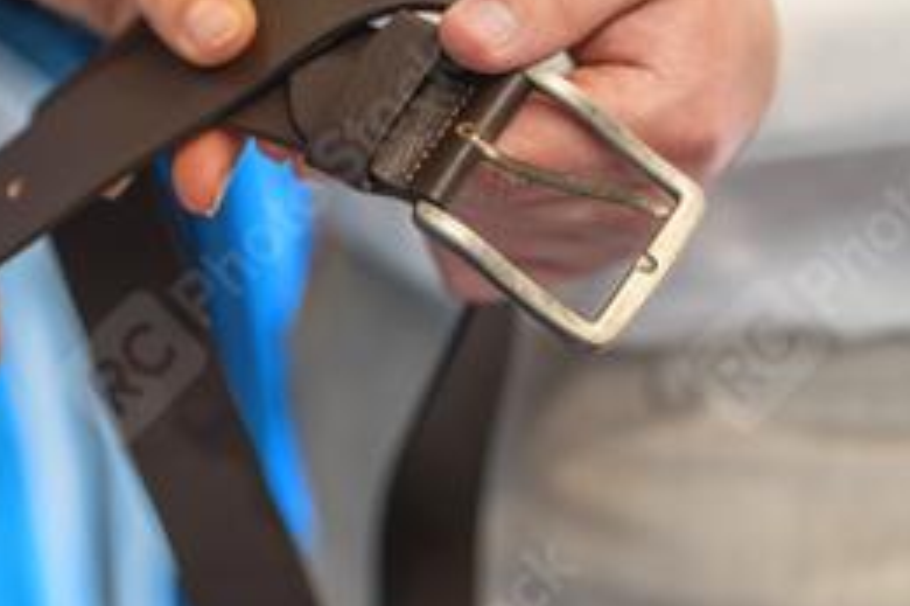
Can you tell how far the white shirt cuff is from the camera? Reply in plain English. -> Looking through the camera, the white shirt cuff is about 26.2 inches away.
